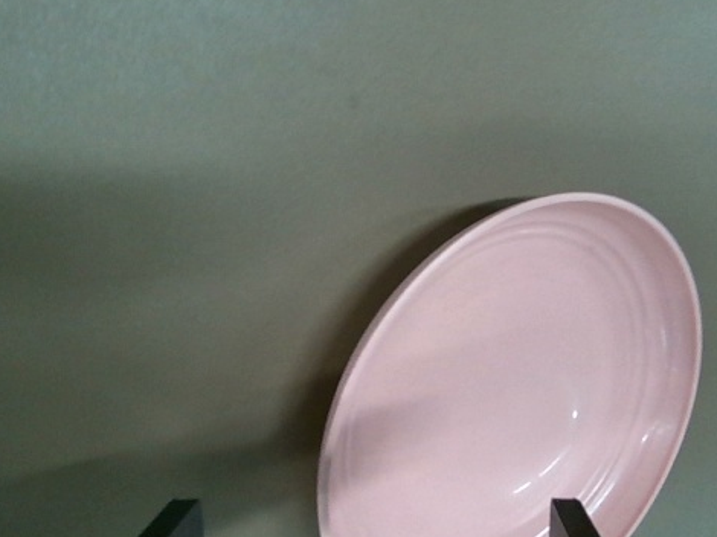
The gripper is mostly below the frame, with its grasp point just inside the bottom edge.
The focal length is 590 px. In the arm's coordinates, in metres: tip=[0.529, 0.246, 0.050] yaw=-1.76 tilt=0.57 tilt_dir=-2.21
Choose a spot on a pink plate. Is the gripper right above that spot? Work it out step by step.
Pink plate: at (517, 411)
Spot straight below the gripper: (336, 458)
Error right in the picture ≈ 0.094 m
Error up in the picture ≈ -0.024 m, after correcting for the viewing angle (in raw pixels, the point is above the landing spot)
Picture right, in the arm's axes = (cos(yaw), sin(yaw)) = (cos(-1.76), sin(-1.76)) = (-0.188, -0.982)
Picture up, in the arm's axes = (-sin(yaw), cos(yaw)) = (0.982, -0.188)
Move = error right × picture right + error up × picture up = 0.094 × (-0.188, -0.982) + (-0.024) × (0.982, -0.188) = (-0.041, -0.088) m
New position = tip + move = (0.529, 0.246) + (-0.041, -0.088) = (0.488, 0.158) m
Length of the move = √((-0.041)² + (-0.088)²) = 0.097 m
Lined up (within 0.02 m)? 0.097 ≥ 0.02, so no
